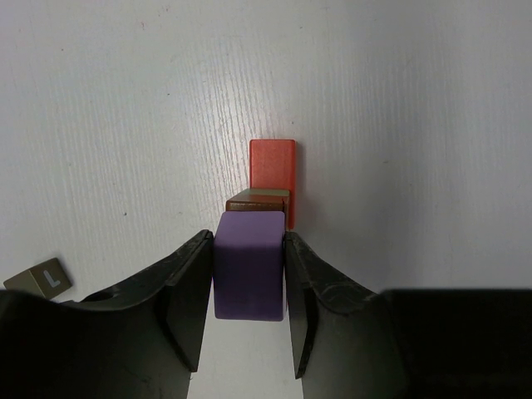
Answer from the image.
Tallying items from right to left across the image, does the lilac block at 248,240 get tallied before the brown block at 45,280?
yes
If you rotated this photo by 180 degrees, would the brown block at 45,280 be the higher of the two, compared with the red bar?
yes
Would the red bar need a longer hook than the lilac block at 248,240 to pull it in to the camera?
yes
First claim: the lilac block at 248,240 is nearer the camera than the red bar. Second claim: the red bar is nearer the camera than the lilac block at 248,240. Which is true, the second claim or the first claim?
the first claim
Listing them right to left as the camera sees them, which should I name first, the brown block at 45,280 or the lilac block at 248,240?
the lilac block
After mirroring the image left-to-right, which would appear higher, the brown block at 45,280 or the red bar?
the red bar
